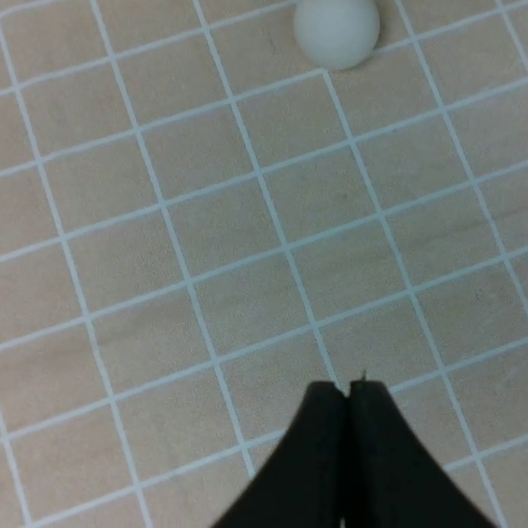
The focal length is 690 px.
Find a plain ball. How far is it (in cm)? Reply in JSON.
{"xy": [336, 17], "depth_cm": 30.9}
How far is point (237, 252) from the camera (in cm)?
32.0
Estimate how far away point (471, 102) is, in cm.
33.9
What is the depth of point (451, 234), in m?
0.325
